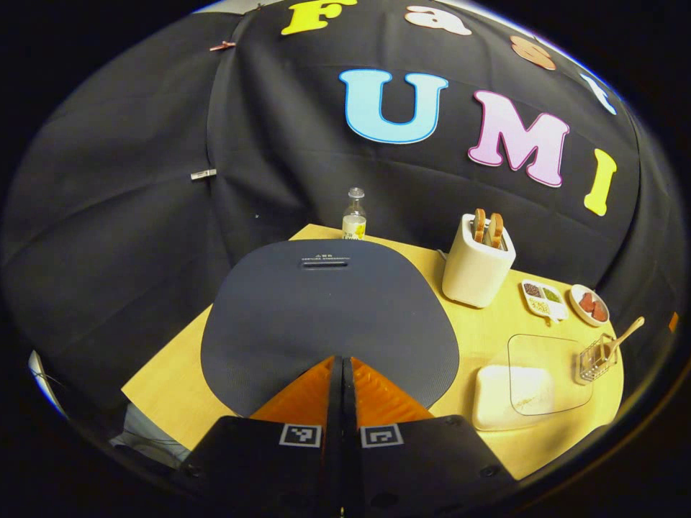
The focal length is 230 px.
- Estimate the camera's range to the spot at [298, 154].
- 679 mm
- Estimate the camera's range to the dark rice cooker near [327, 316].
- 175 mm
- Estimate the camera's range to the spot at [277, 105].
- 589 mm
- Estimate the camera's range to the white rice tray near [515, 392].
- 250 mm
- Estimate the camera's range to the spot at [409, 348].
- 152 mm
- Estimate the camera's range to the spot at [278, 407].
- 82 mm
